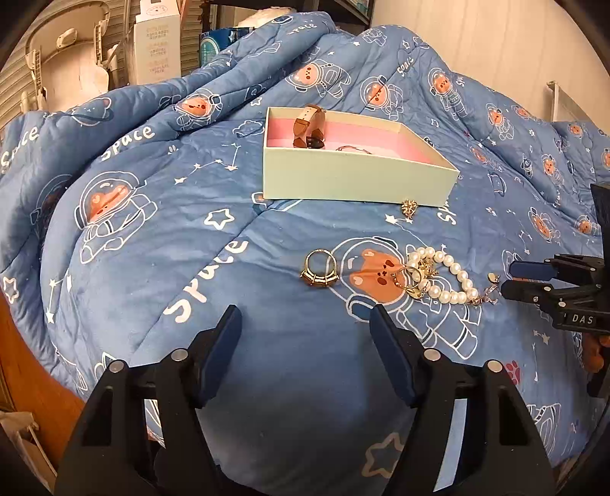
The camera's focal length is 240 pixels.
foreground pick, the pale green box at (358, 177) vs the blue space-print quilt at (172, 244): the blue space-print quilt
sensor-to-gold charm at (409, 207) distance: 21.6 cm
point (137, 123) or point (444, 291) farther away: point (137, 123)
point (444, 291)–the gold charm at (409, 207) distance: 9.9 cm
